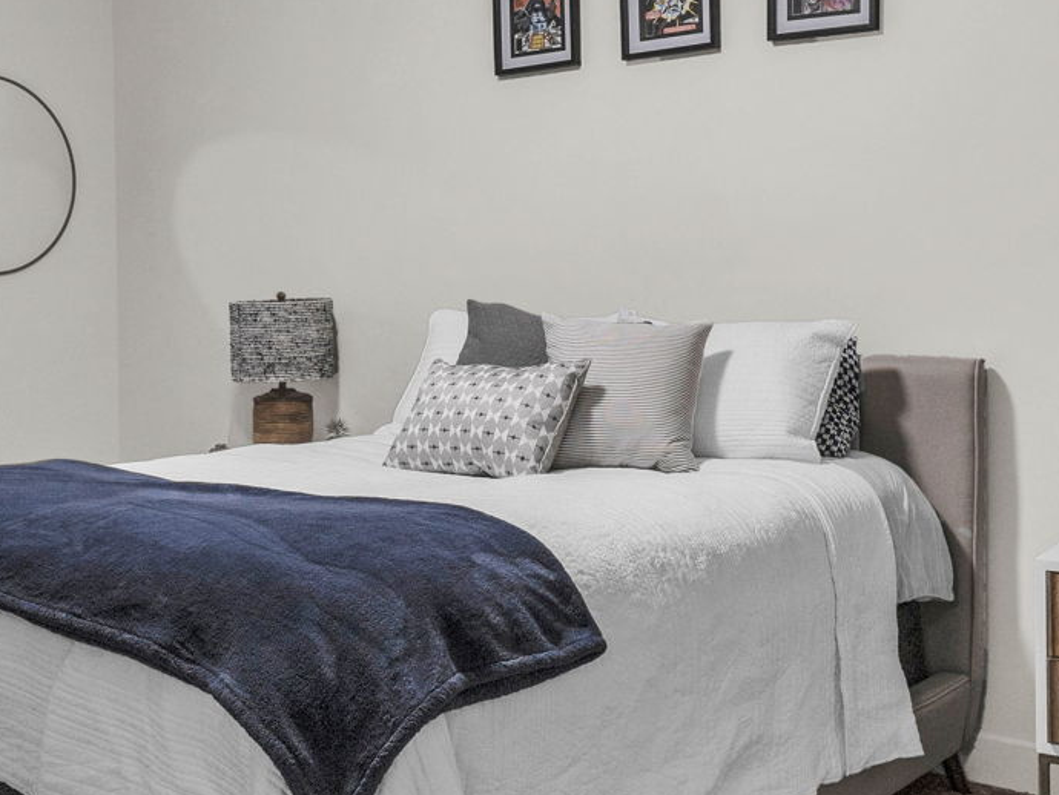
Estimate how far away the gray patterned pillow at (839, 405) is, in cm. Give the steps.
Edges: (849, 339), (837, 457)
True span ≈ 27.7 cm
Span in pixels = √((849 - 837)² + (457 - 339)²) = 119 px
Focal length ≈ 1450 px
Depth = focal length · true span / span in pixels = 1450 · 27.7 / 119 = 337.5 cm
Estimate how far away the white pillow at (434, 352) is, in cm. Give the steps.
Edges: (445, 308), (400, 427)
True span ≈ 34.4 cm
Span in pixels = √((445 - 400)² + (427 - 308)²) = 127 px
Depth = focal length · true span / span in pixels = 1450 · 34.4 / 127 = 392.8 cm
